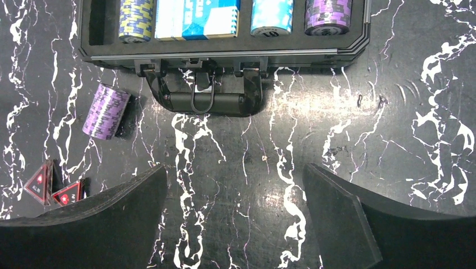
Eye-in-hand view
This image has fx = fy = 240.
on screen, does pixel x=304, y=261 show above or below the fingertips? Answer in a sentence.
Pixel x=304, y=261 appears below the fingertips in the camera image.
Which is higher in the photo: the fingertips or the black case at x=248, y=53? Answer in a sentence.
In the photo, the black case at x=248, y=53 appears higher than the fingertips.
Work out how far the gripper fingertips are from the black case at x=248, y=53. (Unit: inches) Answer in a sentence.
Measured from the fingertips, the black case at x=248, y=53 is 5.4 in away.
